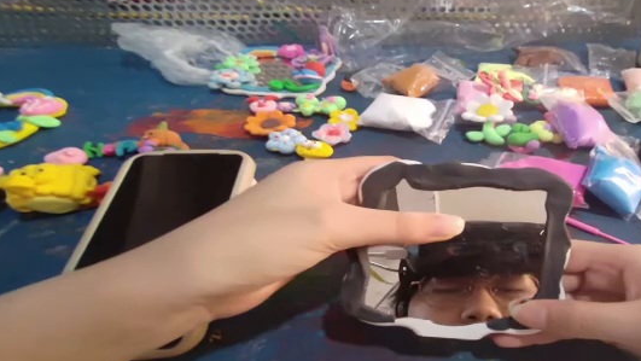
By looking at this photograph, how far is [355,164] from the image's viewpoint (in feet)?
0.634

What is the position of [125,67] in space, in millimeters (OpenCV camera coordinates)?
(-186, -153, 512)

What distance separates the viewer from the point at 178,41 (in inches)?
18.09

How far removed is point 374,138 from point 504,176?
180 mm

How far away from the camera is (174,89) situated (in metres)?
0.458

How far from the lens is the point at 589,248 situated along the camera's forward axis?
0.142 meters

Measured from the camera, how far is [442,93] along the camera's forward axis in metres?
0.369

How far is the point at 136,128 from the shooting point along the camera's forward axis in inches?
15.78

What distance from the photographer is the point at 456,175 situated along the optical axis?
170 millimetres

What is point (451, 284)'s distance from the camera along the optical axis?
0.346 m

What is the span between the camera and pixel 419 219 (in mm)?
161

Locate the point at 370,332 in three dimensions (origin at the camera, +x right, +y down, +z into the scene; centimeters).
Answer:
(2.5, 10.5, 19.8)

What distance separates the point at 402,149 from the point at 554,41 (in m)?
0.289

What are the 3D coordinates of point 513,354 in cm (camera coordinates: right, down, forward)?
(9.3, 11.6, 16.6)
